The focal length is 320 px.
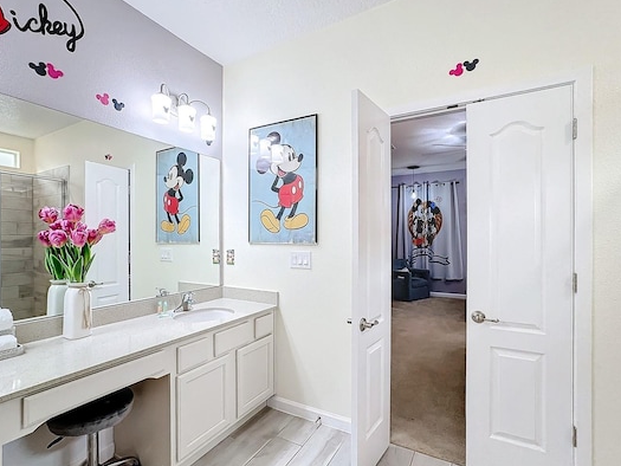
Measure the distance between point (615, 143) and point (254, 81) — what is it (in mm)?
2307

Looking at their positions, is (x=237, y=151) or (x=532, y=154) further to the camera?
(x=237, y=151)

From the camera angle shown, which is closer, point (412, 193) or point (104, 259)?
point (104, 259)

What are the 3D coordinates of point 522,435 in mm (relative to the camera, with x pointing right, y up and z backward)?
(1126, -1087, -1753)

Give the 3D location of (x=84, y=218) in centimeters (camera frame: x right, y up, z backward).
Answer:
(-130, 8, -178)

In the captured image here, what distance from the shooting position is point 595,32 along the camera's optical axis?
1.64 m

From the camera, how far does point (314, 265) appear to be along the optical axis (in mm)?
2376

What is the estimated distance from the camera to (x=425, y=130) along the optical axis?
4.48 metres

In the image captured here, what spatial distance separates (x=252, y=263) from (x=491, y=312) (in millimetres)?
1692

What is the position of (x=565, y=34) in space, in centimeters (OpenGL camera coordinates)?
(127, 99, -169)

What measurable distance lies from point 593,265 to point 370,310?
3.55 feet

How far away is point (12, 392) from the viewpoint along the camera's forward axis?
1054 mm

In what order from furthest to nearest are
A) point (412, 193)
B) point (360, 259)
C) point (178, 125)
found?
point (412, 193) → point (178, 125) → point (360, 259)

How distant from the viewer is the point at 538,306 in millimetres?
1731

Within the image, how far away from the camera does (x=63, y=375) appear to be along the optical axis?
120 centimetres

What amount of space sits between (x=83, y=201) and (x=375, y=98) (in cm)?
192

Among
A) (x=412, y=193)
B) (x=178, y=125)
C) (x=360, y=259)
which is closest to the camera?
(x=360, y=259)

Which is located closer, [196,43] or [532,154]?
[532,154]

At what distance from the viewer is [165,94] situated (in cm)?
230

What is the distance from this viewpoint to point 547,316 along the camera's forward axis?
1712 mm

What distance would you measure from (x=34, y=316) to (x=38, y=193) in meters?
0.64

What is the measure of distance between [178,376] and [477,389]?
66.2 inches

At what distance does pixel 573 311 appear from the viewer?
166cm
